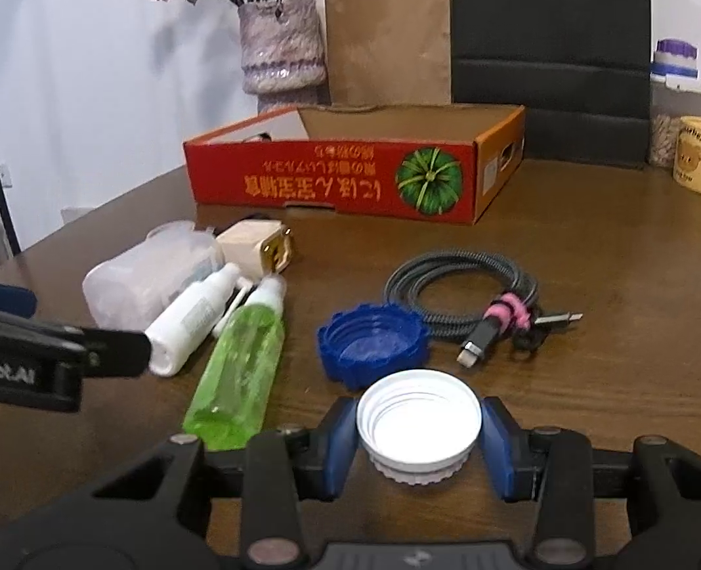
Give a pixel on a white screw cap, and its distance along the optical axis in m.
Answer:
[419, 423], 0.141 m

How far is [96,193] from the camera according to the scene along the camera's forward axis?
1.204 m

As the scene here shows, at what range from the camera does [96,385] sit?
26.1 centimetres

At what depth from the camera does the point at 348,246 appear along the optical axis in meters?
0.391

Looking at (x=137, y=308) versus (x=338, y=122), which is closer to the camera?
(x=137, y=308)

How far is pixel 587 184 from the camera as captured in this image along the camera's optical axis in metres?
0.480

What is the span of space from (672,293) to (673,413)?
4.81 inches

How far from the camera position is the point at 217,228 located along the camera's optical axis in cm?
46.3

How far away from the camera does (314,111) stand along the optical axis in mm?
680

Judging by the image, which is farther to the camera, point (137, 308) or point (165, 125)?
point (165, 125)

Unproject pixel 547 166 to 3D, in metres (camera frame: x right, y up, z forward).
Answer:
(0.239, 0.148, 0.554)

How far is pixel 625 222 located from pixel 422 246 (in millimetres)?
191

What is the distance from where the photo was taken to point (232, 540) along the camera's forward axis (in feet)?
0.526

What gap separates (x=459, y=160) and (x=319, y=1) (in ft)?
1.749

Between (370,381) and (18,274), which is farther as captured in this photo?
(18,274)

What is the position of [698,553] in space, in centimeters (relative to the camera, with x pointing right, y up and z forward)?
(4.3, -3.5, 4.4)

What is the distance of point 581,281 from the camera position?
30.3cm

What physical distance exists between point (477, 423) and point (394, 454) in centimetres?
2.6
